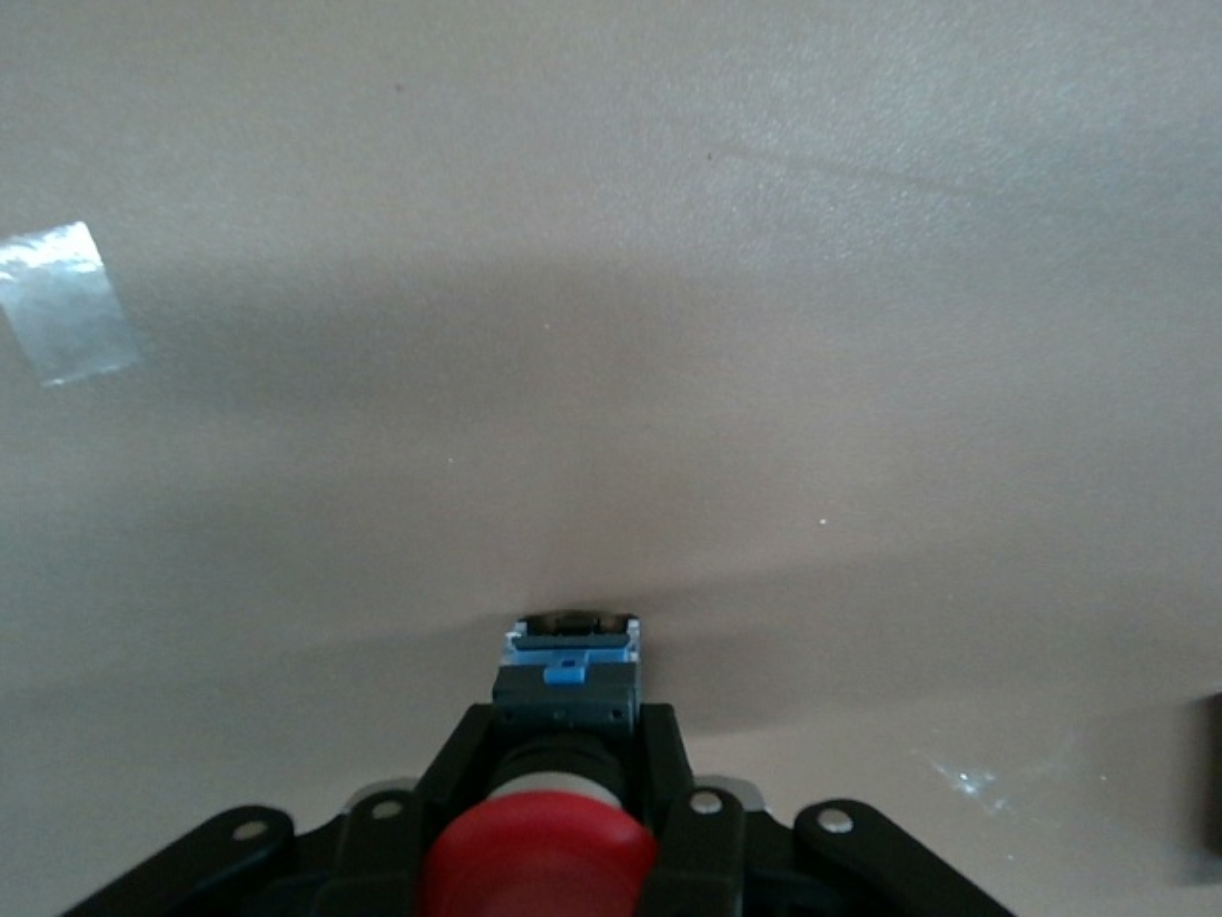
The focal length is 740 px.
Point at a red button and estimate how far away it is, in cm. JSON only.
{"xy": [524, 854], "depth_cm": 10.0}
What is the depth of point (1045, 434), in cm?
16.9
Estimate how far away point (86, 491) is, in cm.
16.8
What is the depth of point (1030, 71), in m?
0.15
